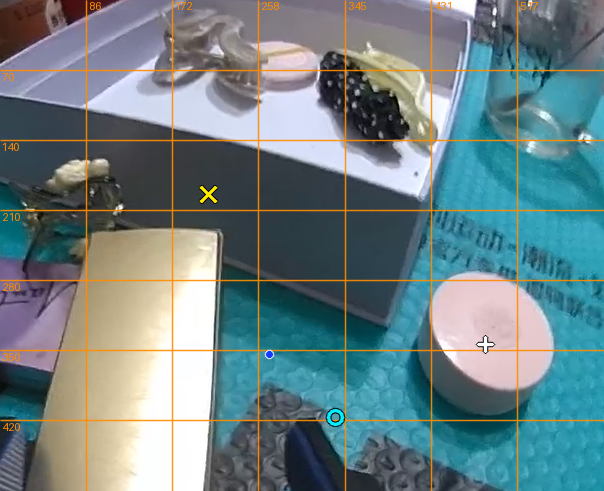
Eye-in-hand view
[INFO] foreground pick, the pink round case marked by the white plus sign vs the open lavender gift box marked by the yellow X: the pink round case
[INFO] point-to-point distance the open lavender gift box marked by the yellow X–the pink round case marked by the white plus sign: 11cm
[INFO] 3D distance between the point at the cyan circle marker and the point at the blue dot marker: 3cm
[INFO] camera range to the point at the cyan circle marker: 16cm
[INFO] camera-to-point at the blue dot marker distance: 17cm
